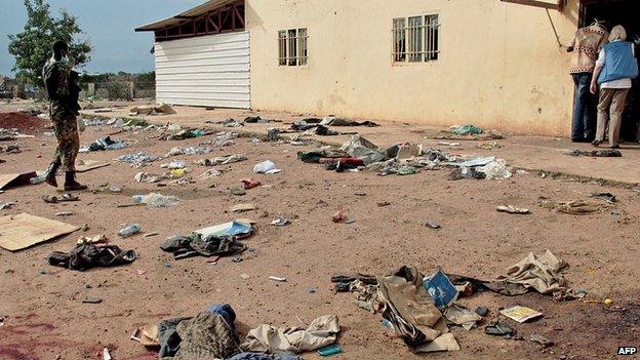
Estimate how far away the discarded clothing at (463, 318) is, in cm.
343.8
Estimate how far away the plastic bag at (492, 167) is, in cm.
654.9
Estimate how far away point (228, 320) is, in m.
3.395
